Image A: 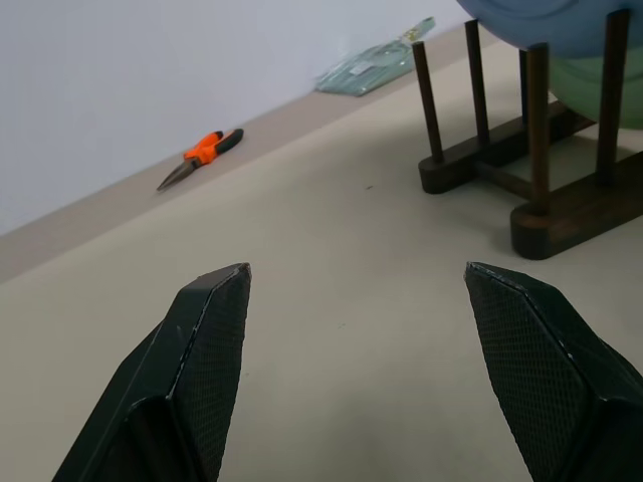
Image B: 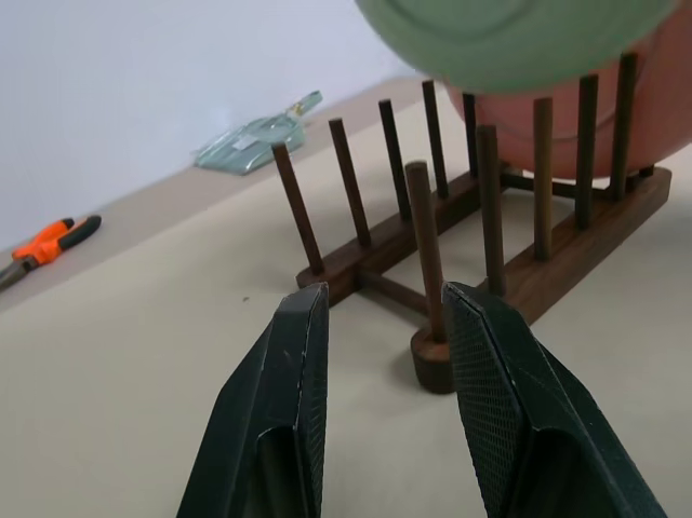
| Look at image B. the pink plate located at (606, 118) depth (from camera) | 24.0 cm |
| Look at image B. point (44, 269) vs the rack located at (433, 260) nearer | the rack located at (433, 260) |
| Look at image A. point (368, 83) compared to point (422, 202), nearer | point (422, 202) |
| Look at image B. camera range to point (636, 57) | 21.2 cm |
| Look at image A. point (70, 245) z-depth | 42.2 cm |
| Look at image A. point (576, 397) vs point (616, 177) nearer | point (576, 397) |
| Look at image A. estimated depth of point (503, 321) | 8.4 cm |
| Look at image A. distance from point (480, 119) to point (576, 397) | 24.5 cm |
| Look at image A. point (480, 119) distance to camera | 27.0 cm |
